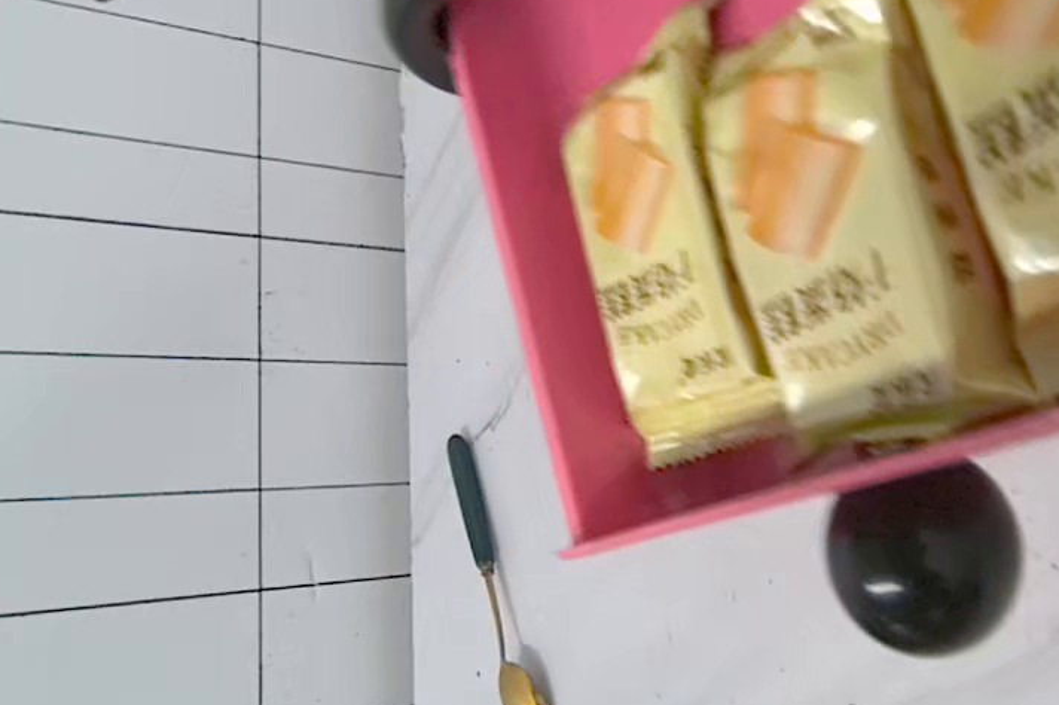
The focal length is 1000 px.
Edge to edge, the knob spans 3.0 cm.
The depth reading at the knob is 15.2 cm.
